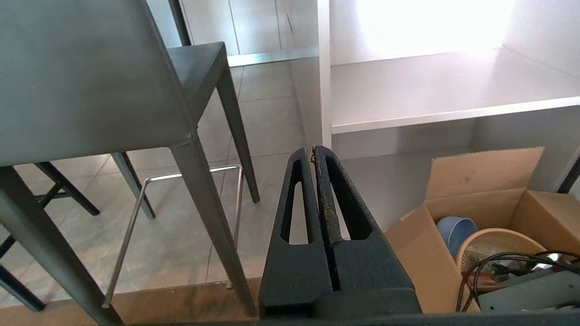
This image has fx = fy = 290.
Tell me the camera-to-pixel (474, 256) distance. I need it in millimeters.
about 650 mm
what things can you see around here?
metal chair, white shelves, cardboard box, cables, tiled floor, black gripper
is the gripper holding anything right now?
no, its black fingers are closed with nothing held between them.
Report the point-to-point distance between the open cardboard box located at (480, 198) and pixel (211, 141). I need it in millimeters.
about 1161 mm
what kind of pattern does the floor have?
large grey tiles with thin lines
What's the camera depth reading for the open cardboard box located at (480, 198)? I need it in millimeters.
about 699 mm
